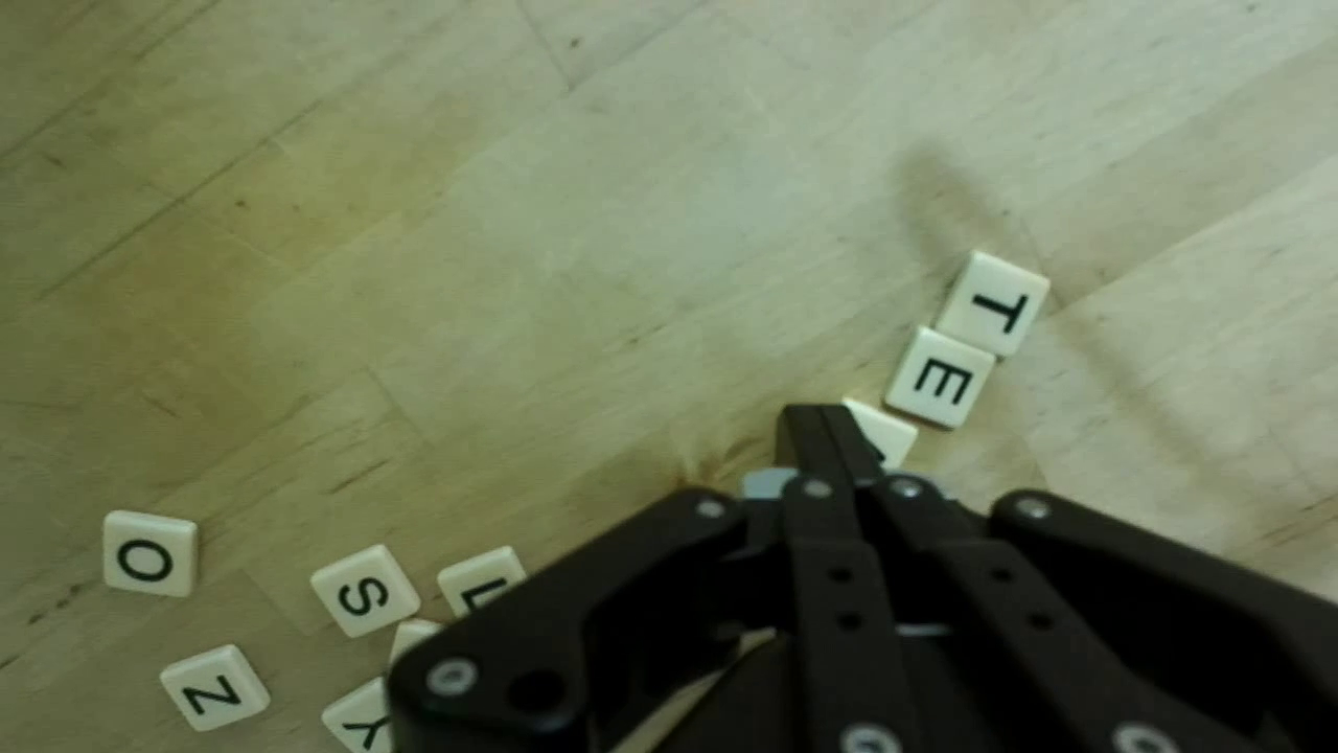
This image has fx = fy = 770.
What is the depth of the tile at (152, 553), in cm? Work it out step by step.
Real size ≈ 2.0 cm
Edges: (103, 547), (196, 560)
Size in the image = √((196 − 103)² + (560 − 547)²) = 94 px
Depth = focal length × real size ÷ size in the image = 770 × 2.0 ÷ 94 = 16.4 cm
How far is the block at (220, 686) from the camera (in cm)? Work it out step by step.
Real size ≈ 2.1 cm
Edges: (174, 703), (255, 674)
Size in the image = √((255 − 174)² + (703 − 674)²) = 86 px
Depth = focal length × real size ÷ size in the image = 770 × 2.1 ÷ 86 = 18.8 cm
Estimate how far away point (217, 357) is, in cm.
16.3
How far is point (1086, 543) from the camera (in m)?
0.110
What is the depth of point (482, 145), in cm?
15.1
